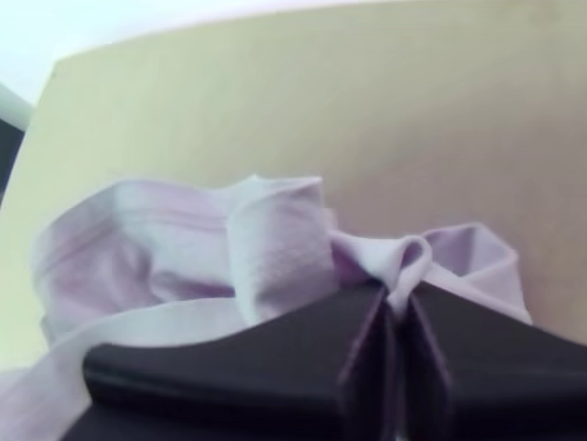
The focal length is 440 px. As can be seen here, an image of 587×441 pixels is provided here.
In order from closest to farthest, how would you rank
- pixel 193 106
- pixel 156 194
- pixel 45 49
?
pixel 156 194 → pixel 193 106 → pixel 45 49

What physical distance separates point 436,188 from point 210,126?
16.9 centimetres

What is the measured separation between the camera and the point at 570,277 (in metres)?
0.156

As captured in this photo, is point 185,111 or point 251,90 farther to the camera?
point 185,111

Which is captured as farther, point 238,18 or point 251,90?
point 238,18

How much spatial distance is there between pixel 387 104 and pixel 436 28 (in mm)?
55

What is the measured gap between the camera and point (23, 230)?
1.454 ft

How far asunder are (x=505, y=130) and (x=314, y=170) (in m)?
0.104

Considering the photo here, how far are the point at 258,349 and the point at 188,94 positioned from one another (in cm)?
30.5

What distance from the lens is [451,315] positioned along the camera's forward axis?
0.069 m

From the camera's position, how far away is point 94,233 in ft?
0.547

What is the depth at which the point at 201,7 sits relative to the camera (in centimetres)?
35.1

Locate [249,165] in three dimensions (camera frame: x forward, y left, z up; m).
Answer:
(0.270, 0.027, 0.033)

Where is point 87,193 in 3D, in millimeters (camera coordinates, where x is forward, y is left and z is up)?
(372, 189, 19)

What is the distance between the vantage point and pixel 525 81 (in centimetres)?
18.8

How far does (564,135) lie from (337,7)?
176mm

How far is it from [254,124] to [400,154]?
104 mm

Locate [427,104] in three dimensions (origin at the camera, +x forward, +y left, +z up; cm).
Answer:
(21.6, -6.8, 6.0)

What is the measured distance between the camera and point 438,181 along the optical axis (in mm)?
200

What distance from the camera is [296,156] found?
0.825ft

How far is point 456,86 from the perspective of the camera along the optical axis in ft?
0.685

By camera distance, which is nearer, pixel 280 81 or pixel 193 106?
pixel 280 81

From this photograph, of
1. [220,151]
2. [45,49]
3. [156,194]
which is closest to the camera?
[156,194]
